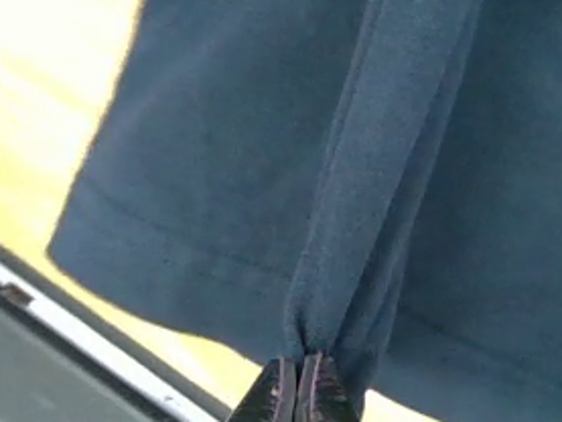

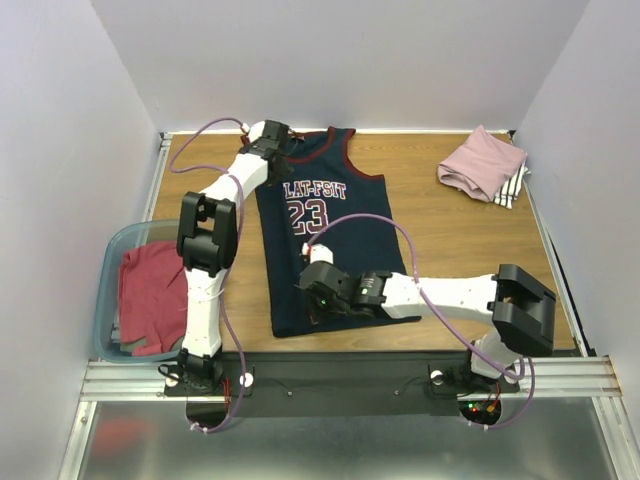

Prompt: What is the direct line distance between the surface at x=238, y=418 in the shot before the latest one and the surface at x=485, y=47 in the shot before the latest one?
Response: Close to 4.5 inches.

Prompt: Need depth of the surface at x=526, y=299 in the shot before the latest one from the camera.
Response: About 7.6 inches.

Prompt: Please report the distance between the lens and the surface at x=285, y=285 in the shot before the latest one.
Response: 8.6 inches or so.

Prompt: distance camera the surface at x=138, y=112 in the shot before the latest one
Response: The surface at x=138, y=112 in the shot before the latest one sits about 8.9 inches away.

